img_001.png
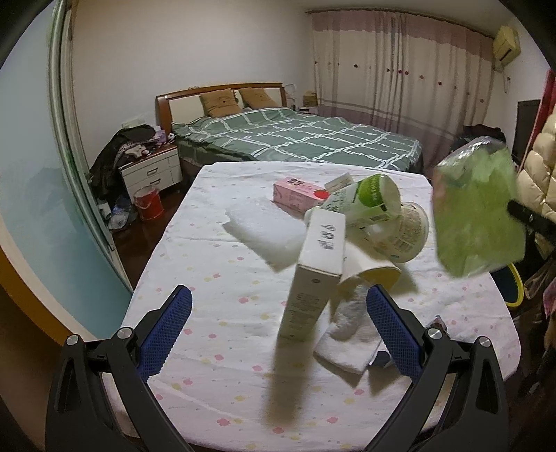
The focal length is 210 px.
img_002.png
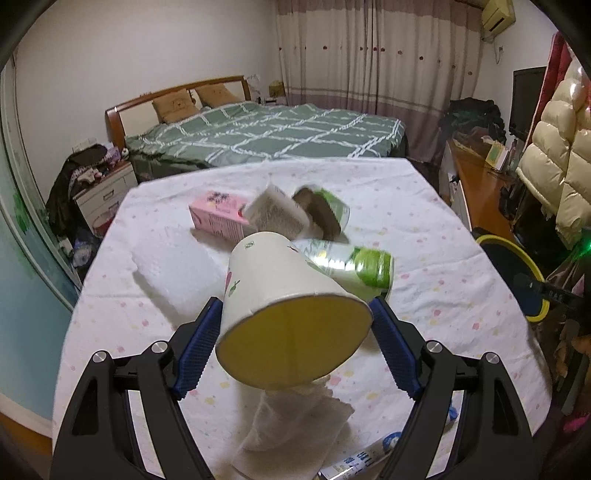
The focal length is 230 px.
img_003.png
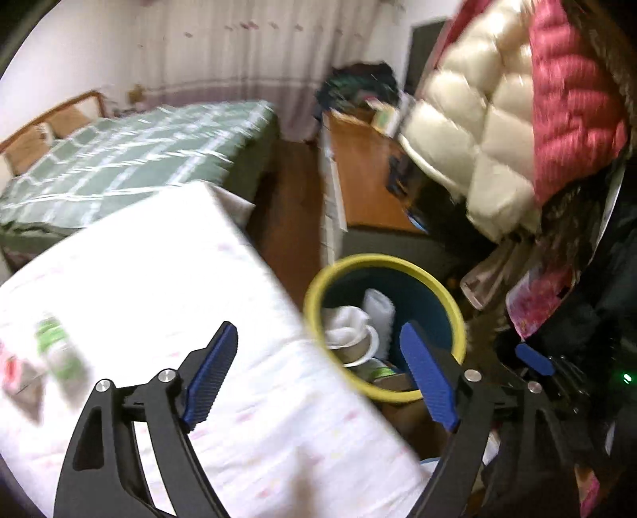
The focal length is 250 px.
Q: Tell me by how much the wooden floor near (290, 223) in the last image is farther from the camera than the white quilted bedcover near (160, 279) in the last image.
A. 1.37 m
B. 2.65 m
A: A
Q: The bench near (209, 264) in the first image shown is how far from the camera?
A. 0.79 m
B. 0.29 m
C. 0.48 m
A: B
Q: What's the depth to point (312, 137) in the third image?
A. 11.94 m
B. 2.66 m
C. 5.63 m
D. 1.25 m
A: B
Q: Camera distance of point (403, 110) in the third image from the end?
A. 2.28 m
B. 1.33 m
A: A
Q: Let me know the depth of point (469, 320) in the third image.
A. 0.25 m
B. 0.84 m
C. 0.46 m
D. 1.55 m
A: C
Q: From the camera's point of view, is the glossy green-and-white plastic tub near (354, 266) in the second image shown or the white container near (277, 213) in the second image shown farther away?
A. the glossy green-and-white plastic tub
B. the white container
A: B
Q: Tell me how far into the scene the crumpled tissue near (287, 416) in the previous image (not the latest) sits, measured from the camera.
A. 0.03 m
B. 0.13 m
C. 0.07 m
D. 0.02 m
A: B
